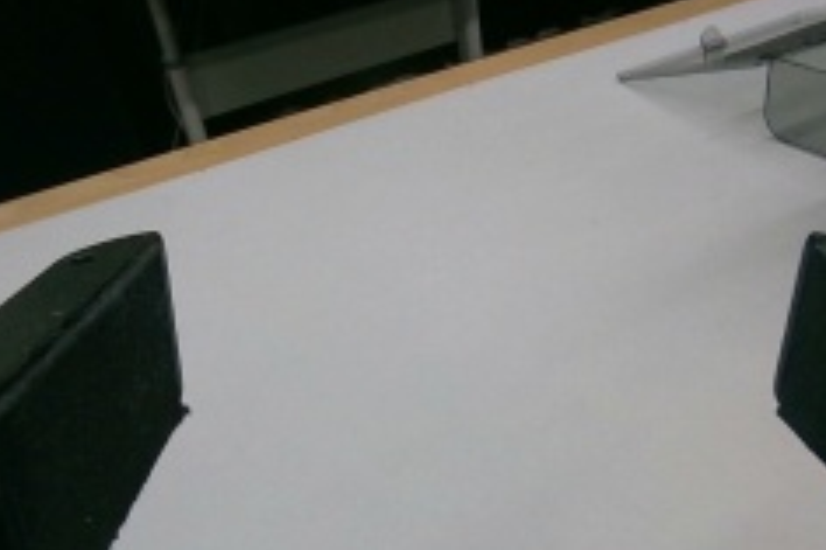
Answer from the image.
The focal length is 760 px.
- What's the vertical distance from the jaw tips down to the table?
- 14.0 cm
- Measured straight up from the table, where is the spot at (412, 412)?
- 0.0 cm
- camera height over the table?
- 19.9 cm
